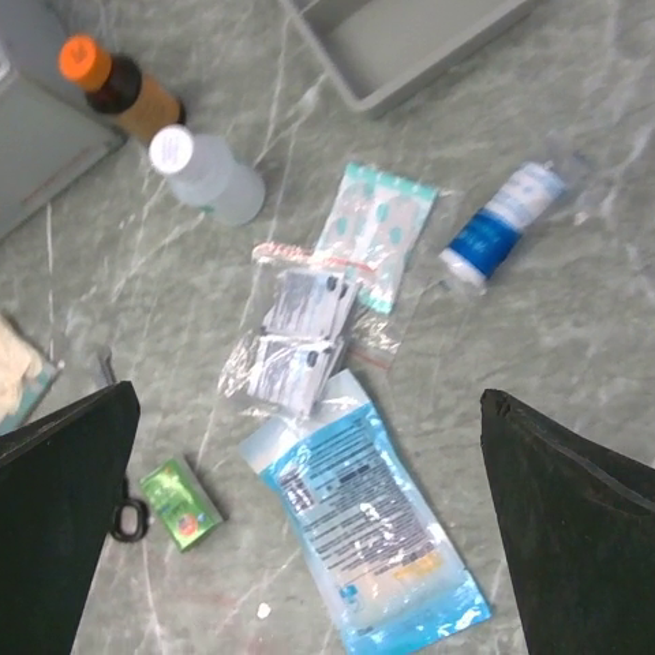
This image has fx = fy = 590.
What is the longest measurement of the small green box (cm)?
5.7 centimetres.
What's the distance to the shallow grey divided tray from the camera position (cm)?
41.6 centimetres.
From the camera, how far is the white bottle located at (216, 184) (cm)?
36.8 centimetres.
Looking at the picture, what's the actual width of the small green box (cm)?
3.7 centimetres.
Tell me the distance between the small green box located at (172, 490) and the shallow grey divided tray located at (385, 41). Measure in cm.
34.9 centimetres.
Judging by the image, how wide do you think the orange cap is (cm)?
3.4 centimetres.
